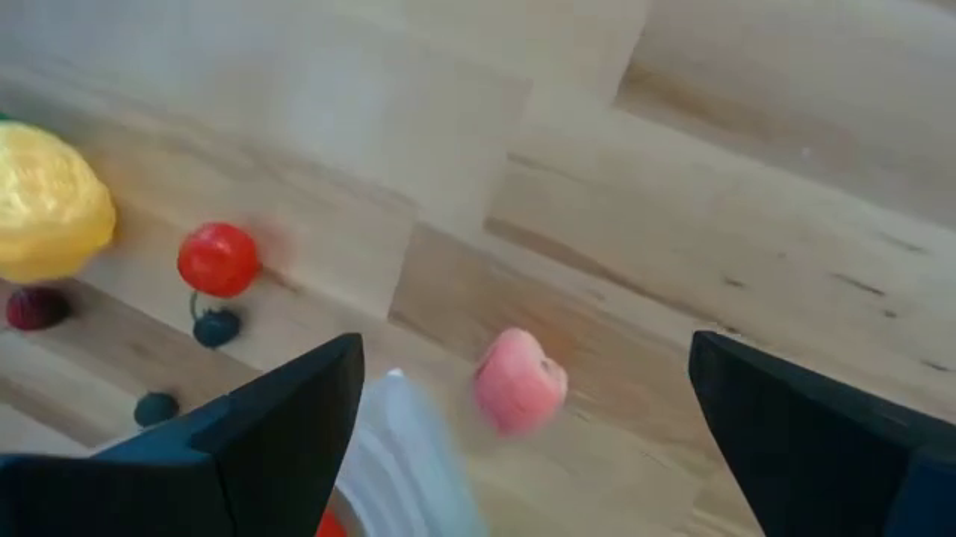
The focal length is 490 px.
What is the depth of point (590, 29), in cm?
12.8
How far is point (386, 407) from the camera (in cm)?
17.5
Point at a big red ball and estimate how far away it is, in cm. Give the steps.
Pixel: (217, 263)
Endpoints: (198, 290), (239, 229)
Size in pixels = √((239 − 198)² + (290 − 229)²) = 73 px
True size ≈ 2.4 cm
Depth = focal length × true size / size in pixels = 490 × 2.4 / 73 = 16.1 cm
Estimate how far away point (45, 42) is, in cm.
17.2
